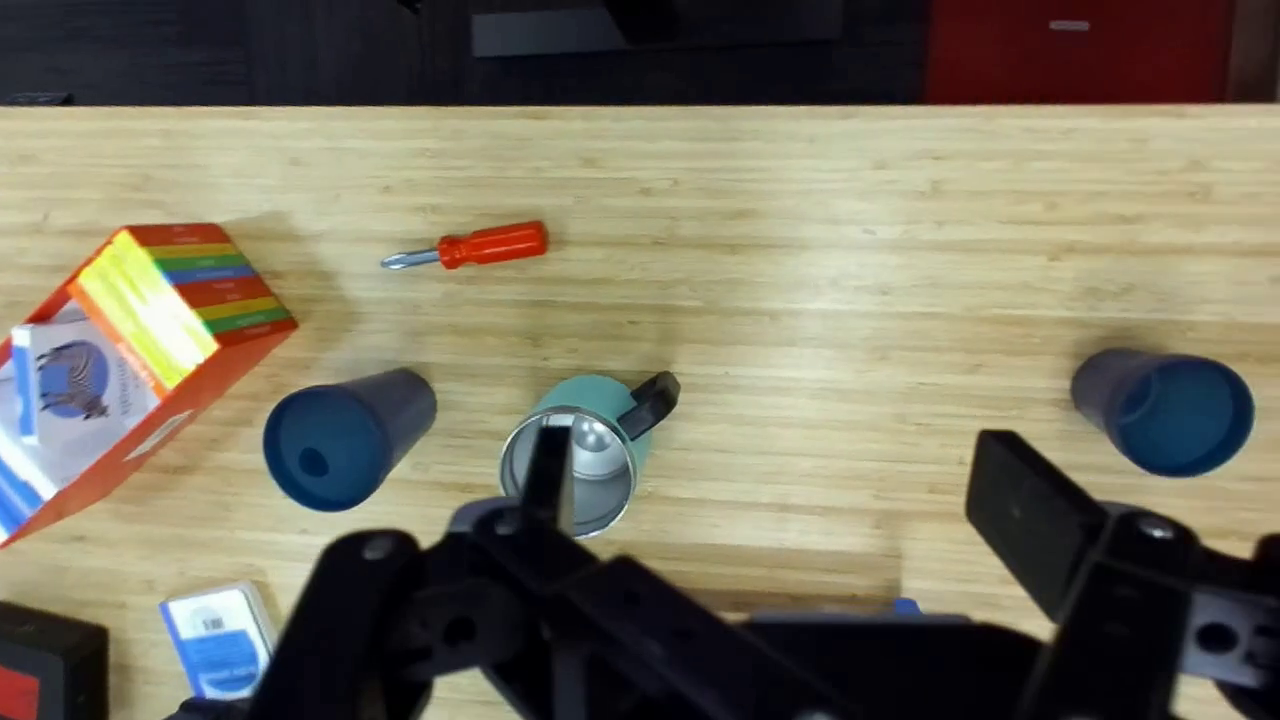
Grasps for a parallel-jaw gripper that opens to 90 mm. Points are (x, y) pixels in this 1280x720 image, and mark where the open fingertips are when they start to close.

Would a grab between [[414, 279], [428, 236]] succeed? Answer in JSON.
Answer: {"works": true}

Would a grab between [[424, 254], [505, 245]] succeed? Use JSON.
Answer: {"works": false, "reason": "too_narrow"}

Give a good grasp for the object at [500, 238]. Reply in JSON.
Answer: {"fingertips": [[461, 220], [472, 278]]}

